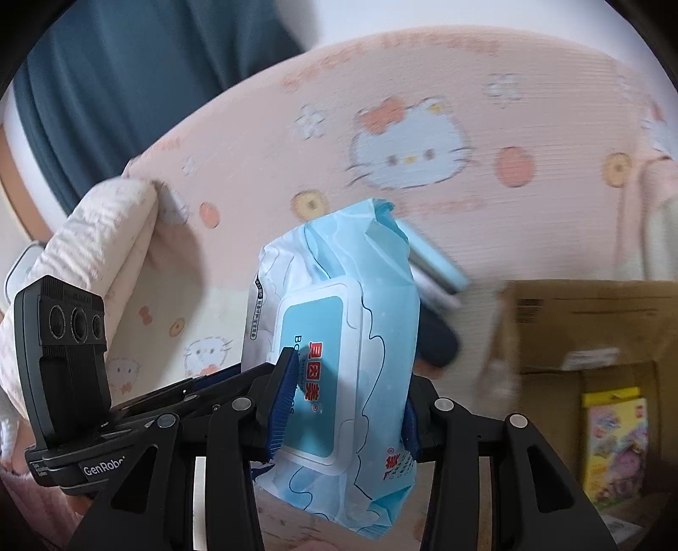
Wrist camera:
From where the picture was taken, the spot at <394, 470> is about eight centimetres away.
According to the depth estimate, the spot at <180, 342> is fifty-five centimetres from the camera.
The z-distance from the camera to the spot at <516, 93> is twenty-three centimetres.
